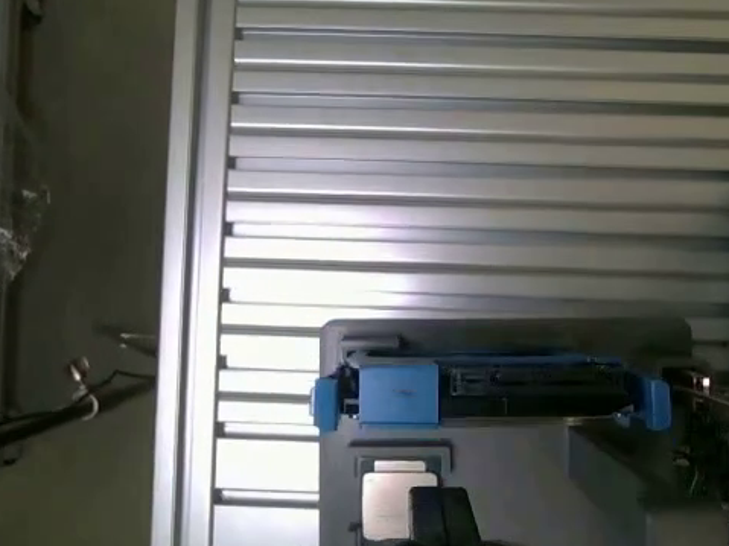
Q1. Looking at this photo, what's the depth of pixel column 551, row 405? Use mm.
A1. 194 millimeters.

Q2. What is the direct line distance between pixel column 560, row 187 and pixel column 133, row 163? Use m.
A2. 1.078 meters.

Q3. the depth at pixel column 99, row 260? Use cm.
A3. 123.2 centimeters.

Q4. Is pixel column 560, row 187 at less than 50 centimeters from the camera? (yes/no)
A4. Yes.

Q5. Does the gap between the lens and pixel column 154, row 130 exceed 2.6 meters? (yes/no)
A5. No.

